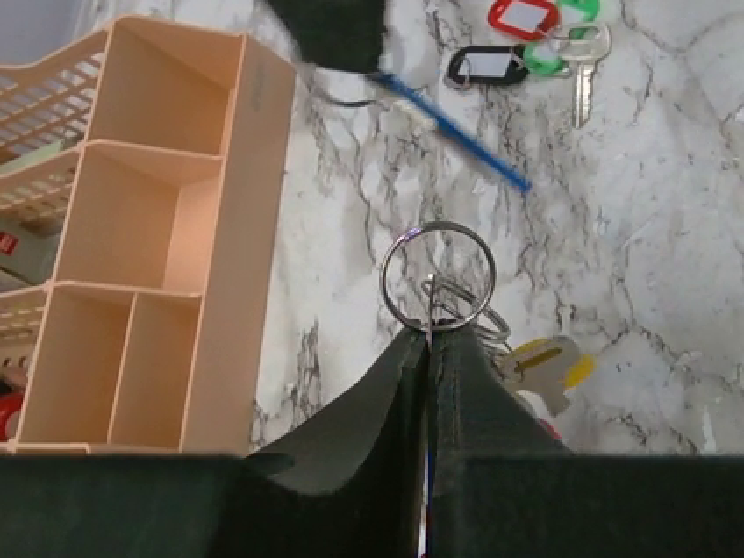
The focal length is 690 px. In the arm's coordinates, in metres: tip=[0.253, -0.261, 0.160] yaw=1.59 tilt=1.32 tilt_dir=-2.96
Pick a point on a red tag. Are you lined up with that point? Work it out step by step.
Red tag: pixel (520, 14)
Going straight down, the gripper lands at: (567, 387)
Gap right in the image ~ -0.041 m
Gap up in the image ~ 0.204 m
Image right, in the arm's axes = (cos(yaw), sin(yaw)) = (cos(1.59), sin(1.59)) = (-0.019, 1.000)
Image up, in the arm's axes = (-sin(yaw), cos(yaw)) = (-1.000, -0.019)
Move = gap right * image right + gap up * image up = -0.041 * (-0.019, 1.000) + 0.204 * (-1.000, -0.019) = (-0.203, -0.045) m
Target = tip + move = (0.253, -0.261) + (-0.203, -0.045) = (0.050, -0.306) m
Length of the move = sqrt((-0.203)**2 + (-0.045)**2) = 0.208 m
Lined up (within 0.02 m)? 0.208 >= 0.02, so no
